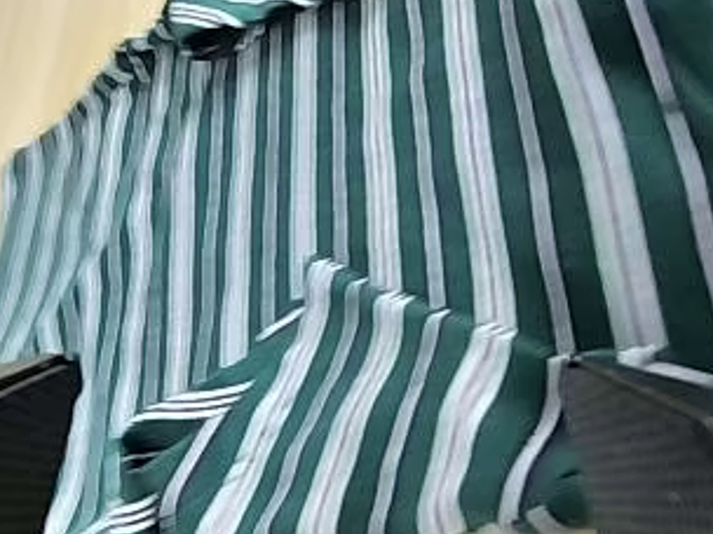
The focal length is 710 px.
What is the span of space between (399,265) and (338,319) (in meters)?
0.025

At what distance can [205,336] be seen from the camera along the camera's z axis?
259 millimetres

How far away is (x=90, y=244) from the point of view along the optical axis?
0.341 m

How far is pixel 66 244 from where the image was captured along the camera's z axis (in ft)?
1.193

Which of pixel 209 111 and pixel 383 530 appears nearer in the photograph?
pixel 383 530

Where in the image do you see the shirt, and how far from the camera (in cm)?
[435, 226], 20.5 cm

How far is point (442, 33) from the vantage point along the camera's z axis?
23.1 centimetres

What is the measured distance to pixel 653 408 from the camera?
76mm

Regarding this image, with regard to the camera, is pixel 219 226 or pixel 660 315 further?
pixel 219 226

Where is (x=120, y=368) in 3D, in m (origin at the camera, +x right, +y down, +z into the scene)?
(-0.097, 0.042, 0.285)

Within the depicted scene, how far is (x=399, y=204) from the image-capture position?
21.8 cm

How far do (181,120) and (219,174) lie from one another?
2.03 inches

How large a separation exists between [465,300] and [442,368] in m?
0.019

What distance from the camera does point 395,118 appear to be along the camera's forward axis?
0.763 ft

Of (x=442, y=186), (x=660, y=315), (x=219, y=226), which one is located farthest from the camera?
(x=219, y=226)

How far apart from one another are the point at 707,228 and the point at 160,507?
17.6 cm

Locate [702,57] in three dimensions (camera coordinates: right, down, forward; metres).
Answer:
(0.077, -0.047, 0.167)

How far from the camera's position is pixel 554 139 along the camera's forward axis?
187 mm
